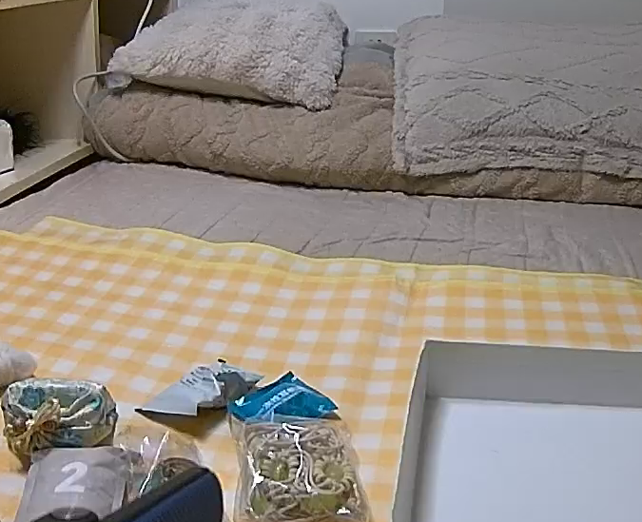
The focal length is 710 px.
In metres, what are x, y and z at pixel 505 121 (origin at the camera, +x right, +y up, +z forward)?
(0.278, 0.217, 1.047)

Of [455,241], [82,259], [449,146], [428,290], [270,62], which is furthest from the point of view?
[270,62]

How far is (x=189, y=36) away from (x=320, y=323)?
0.679m

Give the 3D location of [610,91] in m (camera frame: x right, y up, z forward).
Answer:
(0.461, 0.283, 1.062)

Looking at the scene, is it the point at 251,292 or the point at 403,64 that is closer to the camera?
the point at 251,292

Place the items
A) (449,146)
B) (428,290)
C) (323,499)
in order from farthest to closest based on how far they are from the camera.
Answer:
(449,146) > (428,290) > (323,499)

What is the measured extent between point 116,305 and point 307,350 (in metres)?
0.215

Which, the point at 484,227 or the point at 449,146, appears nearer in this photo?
the point at 484,227

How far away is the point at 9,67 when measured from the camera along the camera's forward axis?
1204 mm

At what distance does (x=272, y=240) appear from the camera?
2.928ft

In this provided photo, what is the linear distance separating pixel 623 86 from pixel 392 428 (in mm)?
810

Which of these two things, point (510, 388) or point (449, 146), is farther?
point (449, 146)

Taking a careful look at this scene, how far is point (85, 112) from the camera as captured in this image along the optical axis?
1176 mm

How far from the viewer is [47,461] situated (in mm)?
449

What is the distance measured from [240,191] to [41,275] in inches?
14.81

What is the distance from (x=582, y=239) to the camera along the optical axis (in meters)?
0.882

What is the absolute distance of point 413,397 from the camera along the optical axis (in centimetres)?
47.5

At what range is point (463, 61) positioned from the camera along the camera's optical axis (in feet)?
3.749

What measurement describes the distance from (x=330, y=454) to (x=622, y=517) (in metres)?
0.197

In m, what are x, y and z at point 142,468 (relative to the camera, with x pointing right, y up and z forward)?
(-0.131, -0.144, 0.479)

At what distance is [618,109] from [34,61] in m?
1.015

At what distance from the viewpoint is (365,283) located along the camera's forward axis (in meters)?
0.760

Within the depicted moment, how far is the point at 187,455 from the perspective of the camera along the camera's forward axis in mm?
501
